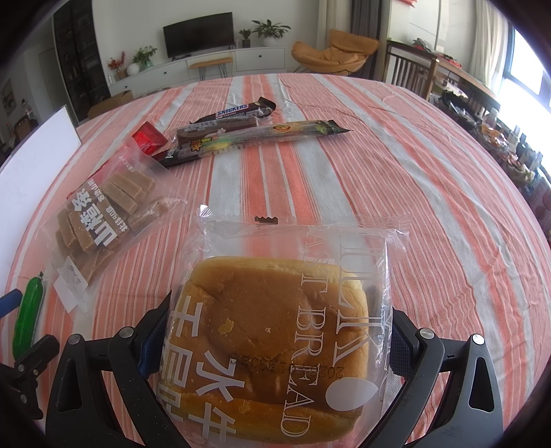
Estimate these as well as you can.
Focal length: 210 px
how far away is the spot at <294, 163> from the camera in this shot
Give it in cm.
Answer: 18.7 centimetres or so.
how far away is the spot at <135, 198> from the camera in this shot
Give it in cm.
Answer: 13.8 centimetres or so.
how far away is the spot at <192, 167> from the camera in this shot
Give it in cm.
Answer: 18.8 centimetres or so.
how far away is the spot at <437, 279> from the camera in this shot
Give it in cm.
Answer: 11.4 centimetres or so.
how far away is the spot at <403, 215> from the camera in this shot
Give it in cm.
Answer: 14.8 centimetres or so.
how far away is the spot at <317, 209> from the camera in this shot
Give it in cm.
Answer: 15.3 centimetres or so.
